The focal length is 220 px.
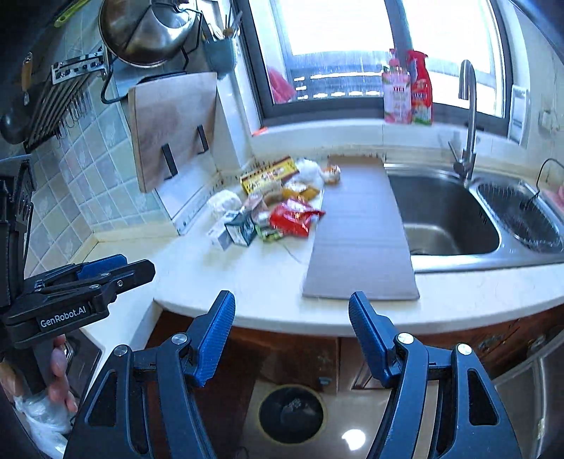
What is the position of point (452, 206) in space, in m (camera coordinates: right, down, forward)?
(0.491, -0.110, 0.519)

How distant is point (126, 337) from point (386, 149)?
808mm

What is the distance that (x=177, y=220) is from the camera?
468 mm

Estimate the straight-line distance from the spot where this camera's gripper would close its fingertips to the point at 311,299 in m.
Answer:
0.17

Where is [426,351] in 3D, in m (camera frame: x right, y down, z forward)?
(0.052, 0.041, 0.063)

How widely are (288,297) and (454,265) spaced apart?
27.2cm

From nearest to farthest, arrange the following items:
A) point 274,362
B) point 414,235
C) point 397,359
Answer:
point 397,359, point 274,362, point 414,235

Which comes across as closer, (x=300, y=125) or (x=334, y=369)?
(x=334, y=369)

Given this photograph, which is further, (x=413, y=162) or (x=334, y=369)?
(x=413, y=162)

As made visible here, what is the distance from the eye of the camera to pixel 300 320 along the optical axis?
10.75 inches

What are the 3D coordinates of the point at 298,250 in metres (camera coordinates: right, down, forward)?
(0.014, 0.013, 0.369)

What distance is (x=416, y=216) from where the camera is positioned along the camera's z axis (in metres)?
0.61

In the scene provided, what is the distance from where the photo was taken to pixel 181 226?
482 mm

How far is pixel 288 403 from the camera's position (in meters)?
0.72

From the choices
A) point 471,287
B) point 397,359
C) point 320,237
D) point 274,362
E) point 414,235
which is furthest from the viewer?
point 414,235

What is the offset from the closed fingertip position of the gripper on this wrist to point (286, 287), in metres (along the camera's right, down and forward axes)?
(-0.007, 0.028, 0.187)

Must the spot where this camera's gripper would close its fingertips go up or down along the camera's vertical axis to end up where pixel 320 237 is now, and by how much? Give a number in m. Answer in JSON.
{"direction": "up", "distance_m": 0.046}

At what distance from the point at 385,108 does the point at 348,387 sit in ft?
3.12

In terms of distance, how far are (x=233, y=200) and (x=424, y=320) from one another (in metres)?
0.44

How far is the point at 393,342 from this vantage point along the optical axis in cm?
7.3

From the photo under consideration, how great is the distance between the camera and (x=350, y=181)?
504 millimetres

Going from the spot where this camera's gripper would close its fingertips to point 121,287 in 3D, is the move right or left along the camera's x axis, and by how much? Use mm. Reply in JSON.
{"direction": "left", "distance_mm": 117}

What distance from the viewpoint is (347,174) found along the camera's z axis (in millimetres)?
537

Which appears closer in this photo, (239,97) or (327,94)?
(239,97)

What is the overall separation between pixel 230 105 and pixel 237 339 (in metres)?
0.62

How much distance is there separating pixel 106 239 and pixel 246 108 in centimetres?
66.1

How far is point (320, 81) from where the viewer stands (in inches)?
24.74
